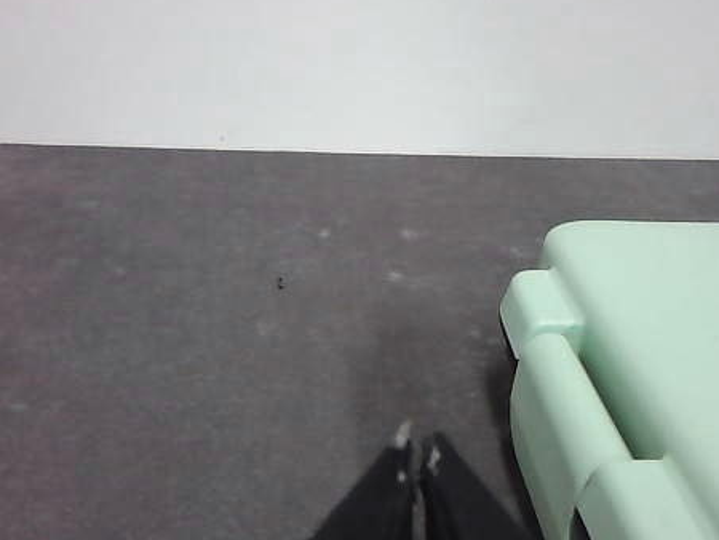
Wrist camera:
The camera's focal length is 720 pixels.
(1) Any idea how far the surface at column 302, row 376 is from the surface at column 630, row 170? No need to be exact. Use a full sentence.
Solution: In the real scene, the surface at column 302, row 376 and the surface at column 630, row 170 are separated by 0.46 meters, point to point.
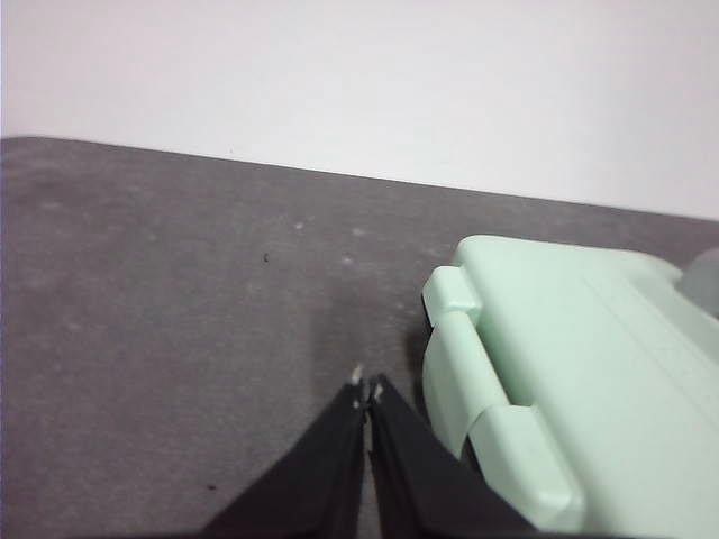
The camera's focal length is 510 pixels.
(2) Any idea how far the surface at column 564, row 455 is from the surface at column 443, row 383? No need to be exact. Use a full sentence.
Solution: In the real scene, the surface at column 564, row 455 and the surface at column 443, row 383 are separated by 0.08 meters, point to point.
